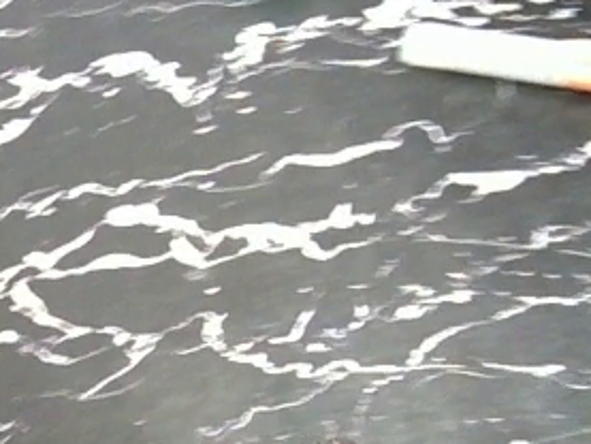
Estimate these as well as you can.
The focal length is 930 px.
> Range to point (x=318, y=165) in millimeters?
Around 452 mm
> In three-dimensional space, how far apart are point (x=530, y=9) and point (x=515, y=208) in millimeters?
Around 138 mm
> Along the viewing direction, how far away is point (x=284, y=218) in millimeters?
Around 430 mm
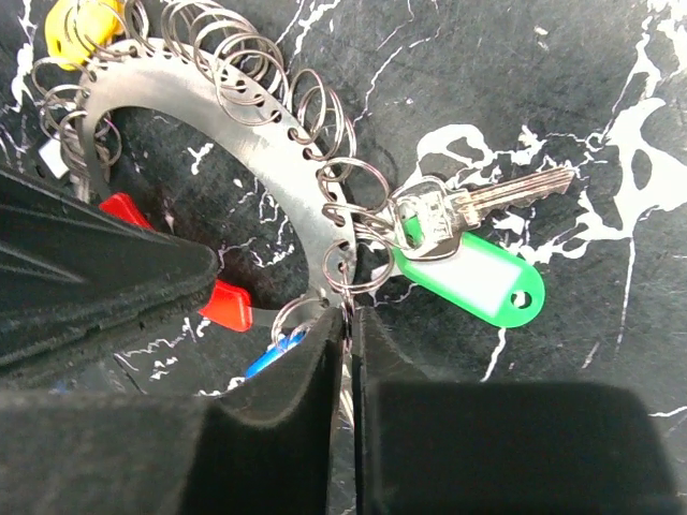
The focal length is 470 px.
> Range to point (x=385, y=142) in millimeters?
Around 143 mm
> In three-dimensional space, how far apart are point (x=344, y=185) and point (x=123, y=262) in millimeters?
Around 70 mm
> Along the viewing direction, how far away is point (x=123, y=262) in millimeters?
Around 134 mm
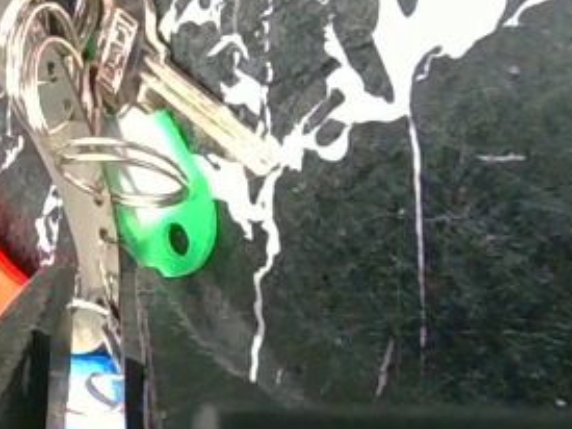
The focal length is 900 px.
> Range to point (x=21, y=323) in millimeters?
Around 111 mm
> In three-dimensional space, how far apart are point (x=21, y=323) and point (x=369, y=111) in millimeters?
Around 53 mm
> Along the viewing direction, how far away is point (x=30, y=146) in millimeters?
Around 196 mm
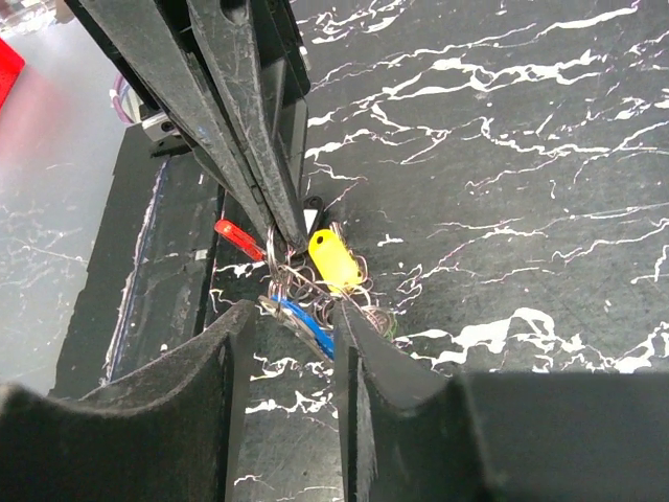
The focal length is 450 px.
> Range to point (x=189, y=455) in millimeters?
Around 79 mm
> In three-dimensional space, how far apart are point (x=45, y=304) and point (x=189, y=455) in millimeters?
Around 367 mm
> Along the viewing direction, how far away is point (x=45, y=304) in millimeters?
Around 372 mm
